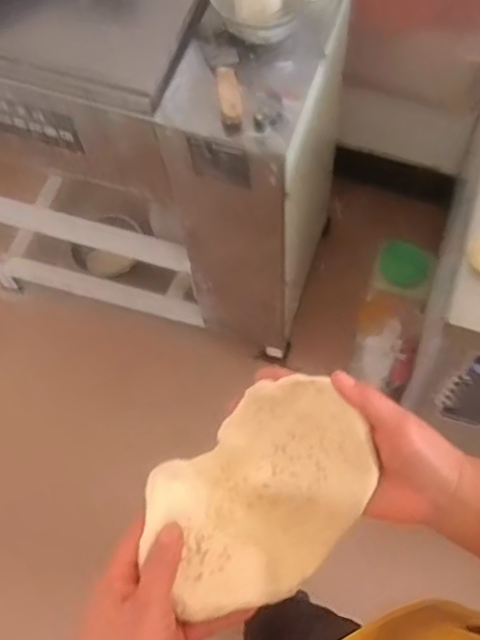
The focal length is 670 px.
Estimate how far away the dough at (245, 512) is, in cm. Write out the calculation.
Edges: (172, 597), (370, 429)
Real size ≈ 19.5 cm
Size in the image = √((370 − 172)² + (597 − 429)²) = 260 px
Distance from the camera = focal length × real size / size in the image = 670 × 19.5 / 260 = 50.2 cm
